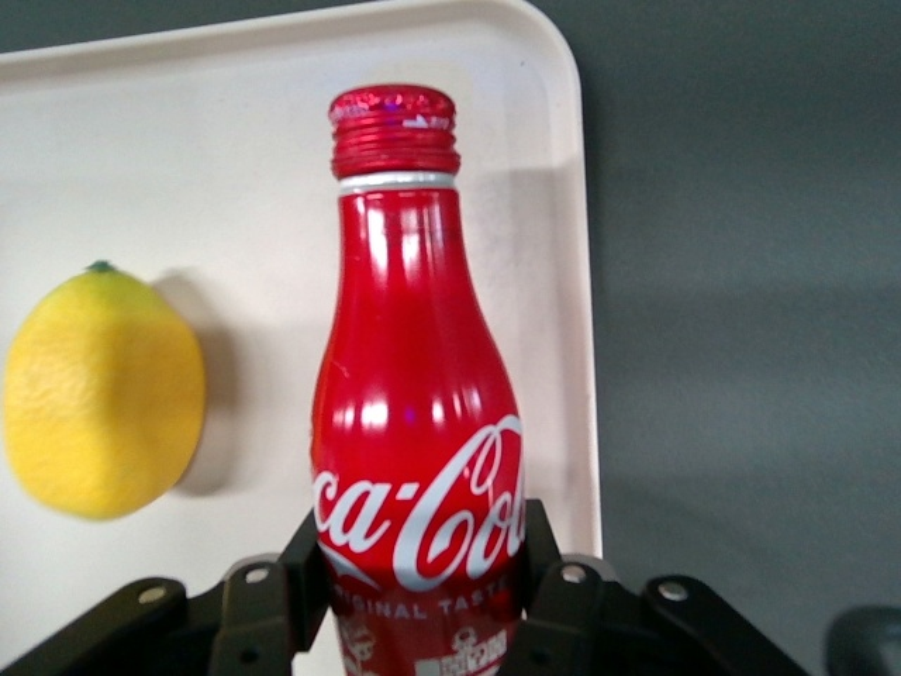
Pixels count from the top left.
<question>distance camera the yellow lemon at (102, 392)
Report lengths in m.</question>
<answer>Estimated at 0.160 m.</answer>
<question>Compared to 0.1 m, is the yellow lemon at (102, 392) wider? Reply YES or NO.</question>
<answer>NO</answer>
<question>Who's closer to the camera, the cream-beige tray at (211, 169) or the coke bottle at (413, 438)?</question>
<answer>The coke bottle is nearer.</answer>
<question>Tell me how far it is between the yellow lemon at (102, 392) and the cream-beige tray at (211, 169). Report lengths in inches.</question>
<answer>3.6 in</answer>
